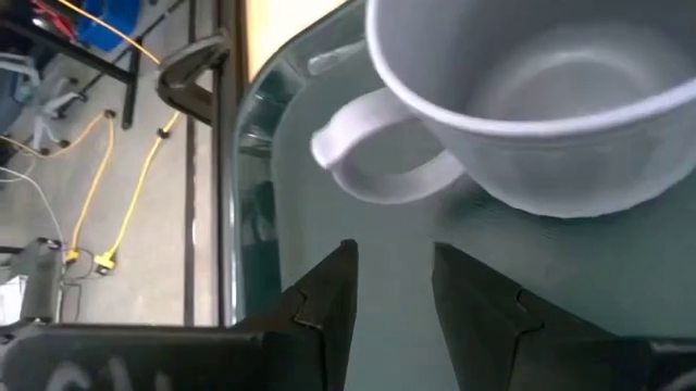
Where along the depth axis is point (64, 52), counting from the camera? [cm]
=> 218.3 centimeters
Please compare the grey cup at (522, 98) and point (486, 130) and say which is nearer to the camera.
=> Point (486, 130)
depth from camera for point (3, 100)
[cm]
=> 263.8 centimeters
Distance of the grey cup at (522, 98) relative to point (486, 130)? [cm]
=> 9.7 centimeters
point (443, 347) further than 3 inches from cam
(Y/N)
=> Y
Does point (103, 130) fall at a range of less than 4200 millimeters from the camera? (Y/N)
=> Y
